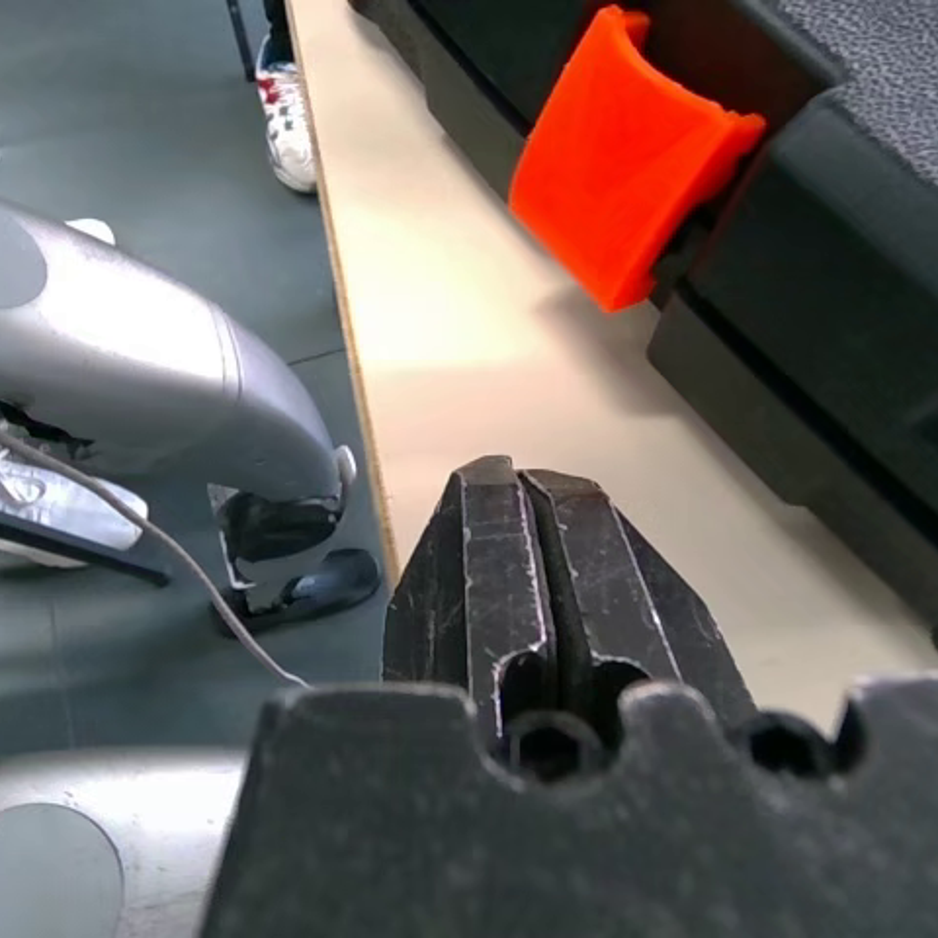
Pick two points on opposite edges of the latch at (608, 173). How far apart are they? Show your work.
Actual size ≈ 3.5 cm
Edge pixels: (551, 254), (674, 81)
Size in pixels = √((674 − 551)² + (254 − 81)²) = 212 px
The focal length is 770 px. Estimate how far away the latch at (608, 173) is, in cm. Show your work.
Distance from the camera = focal length × actual size ÷ size in pixels = 770 × 3.5 ÷ 212 = 12.7 cm
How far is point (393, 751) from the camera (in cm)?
5.0
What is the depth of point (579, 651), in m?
0.064
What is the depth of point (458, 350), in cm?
14.9
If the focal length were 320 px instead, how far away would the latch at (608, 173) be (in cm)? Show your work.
Distance from the camera = focal length × actual size ÷ size in pixels = 320 × 3.5 ÷ 212 = 5.3 cm
